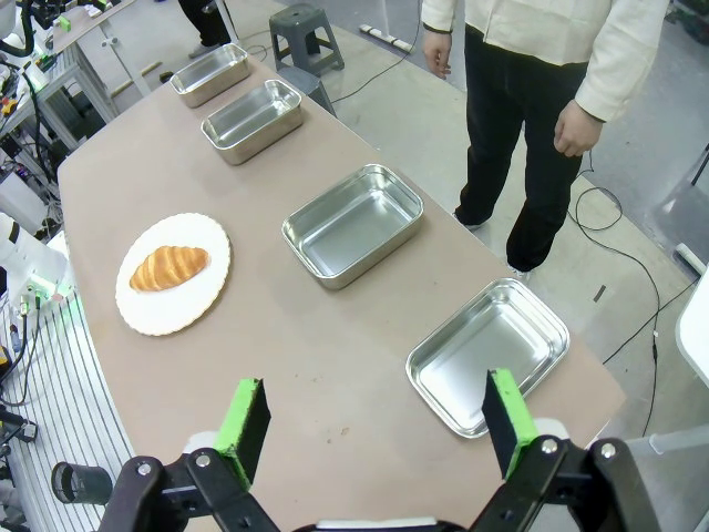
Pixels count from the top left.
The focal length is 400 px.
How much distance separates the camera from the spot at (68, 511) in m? About 0.58 metres
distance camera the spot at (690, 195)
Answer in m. About 1.50 metres
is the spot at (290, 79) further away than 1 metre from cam Yes
